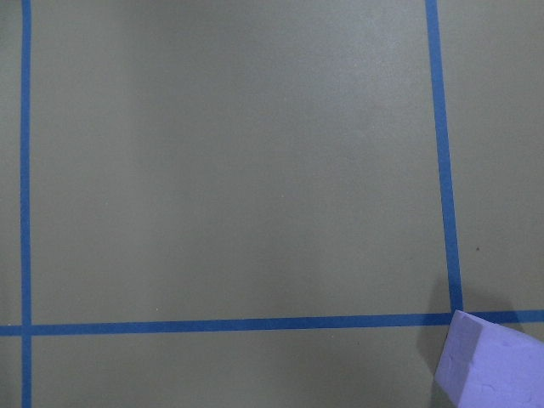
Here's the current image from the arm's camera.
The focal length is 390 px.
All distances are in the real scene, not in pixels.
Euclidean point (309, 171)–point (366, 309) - 131 millimetres.
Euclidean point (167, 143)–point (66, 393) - 252 millimetres.
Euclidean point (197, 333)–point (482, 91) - 332 millimetres.
